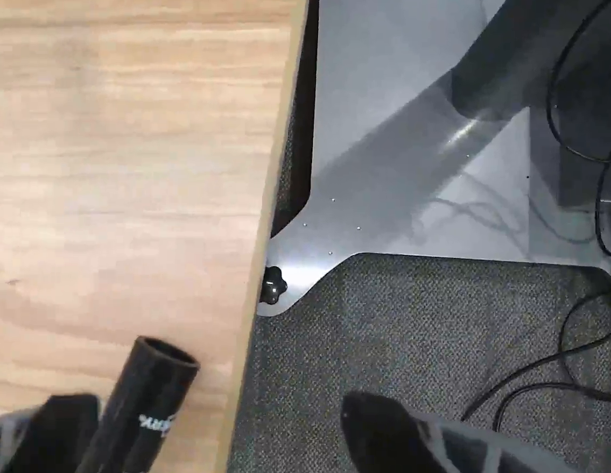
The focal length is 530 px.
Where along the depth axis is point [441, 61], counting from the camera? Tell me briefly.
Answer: The z-distance from the camera to point [441, 61] is 0.860 m.
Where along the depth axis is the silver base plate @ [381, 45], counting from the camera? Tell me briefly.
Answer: The z-distance from the camera to the silver base plate @ [381, 45] is 0.859 m.
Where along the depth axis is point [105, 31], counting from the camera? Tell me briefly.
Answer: The z-distance from the camera to point [105, 31] is 0.156 m.
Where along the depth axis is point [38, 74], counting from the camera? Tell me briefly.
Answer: The z-distance from the camera to point [38, 74] is 0.153 m.
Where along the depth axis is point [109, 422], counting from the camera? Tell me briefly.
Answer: The z-distance from the camera to point [109, 422] is 0.128 m.
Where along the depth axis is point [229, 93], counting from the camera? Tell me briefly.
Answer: The z-distance from the camera to point [229, 93] is 0.156 m.
